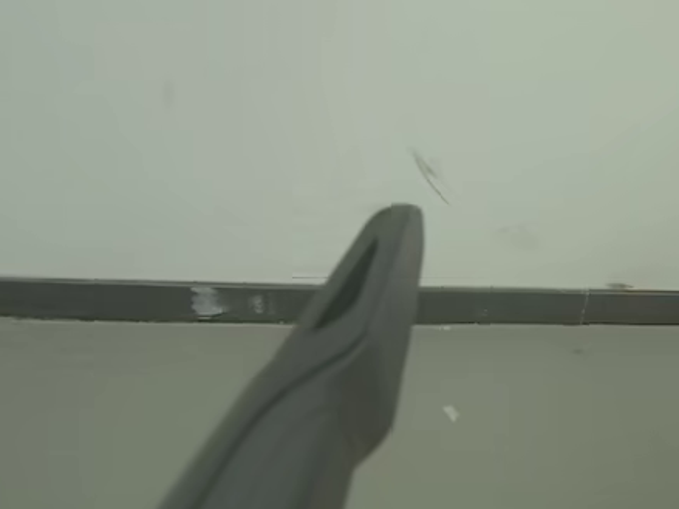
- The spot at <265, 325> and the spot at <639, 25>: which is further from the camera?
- The spot at <265, 325>
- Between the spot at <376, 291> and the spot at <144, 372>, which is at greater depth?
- The spot at <144, 372>
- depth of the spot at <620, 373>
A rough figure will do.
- 68 cm
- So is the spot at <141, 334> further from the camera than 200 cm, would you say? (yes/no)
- No
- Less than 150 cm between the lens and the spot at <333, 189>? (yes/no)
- Yes
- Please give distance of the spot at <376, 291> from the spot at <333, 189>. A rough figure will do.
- 57 cm
